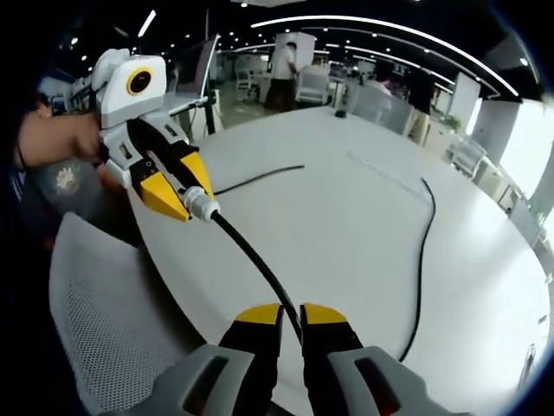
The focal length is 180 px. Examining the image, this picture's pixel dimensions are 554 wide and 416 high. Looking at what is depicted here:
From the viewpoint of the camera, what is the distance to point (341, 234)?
318 millimetres

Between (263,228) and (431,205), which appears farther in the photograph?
(431,205)

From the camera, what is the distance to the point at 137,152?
0.116 metres

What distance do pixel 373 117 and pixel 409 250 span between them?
3.423 feet

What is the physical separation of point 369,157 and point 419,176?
20.6 centimetres

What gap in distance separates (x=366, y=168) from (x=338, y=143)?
170mm

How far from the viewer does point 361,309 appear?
0.728 feet

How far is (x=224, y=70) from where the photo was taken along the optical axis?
12.382 ft

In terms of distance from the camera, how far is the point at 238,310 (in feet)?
0.710

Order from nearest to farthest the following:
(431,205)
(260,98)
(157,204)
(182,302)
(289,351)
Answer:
(157,204), (289,351), (182,302), (431,205), (260,98)

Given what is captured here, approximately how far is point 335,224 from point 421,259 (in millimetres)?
197

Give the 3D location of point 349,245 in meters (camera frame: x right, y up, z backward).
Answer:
(0.113, -0.053, -0.301)

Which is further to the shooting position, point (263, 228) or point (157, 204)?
point (263, 228)

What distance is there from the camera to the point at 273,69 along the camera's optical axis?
2.636m

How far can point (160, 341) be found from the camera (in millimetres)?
157

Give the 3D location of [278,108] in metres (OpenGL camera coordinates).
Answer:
(-0.111, 2.087, -3.176)

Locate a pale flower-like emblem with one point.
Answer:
(65, 180)

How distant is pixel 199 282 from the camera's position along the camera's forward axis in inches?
9.39
